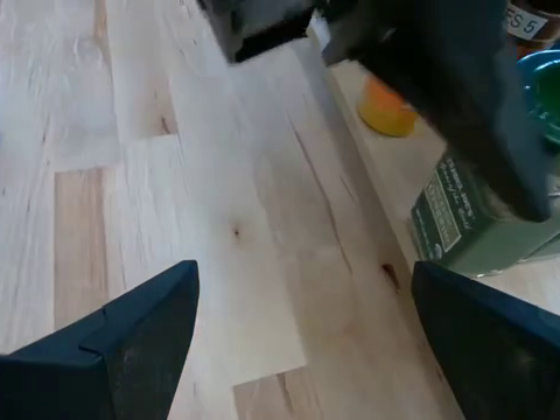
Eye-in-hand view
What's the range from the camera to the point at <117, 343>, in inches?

2.4 in

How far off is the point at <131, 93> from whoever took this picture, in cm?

29.6 cm

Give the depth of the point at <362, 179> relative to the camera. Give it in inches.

11.2 in

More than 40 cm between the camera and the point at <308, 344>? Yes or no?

no

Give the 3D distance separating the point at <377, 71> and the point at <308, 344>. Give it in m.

0.155 m

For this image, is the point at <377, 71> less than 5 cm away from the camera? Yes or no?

no

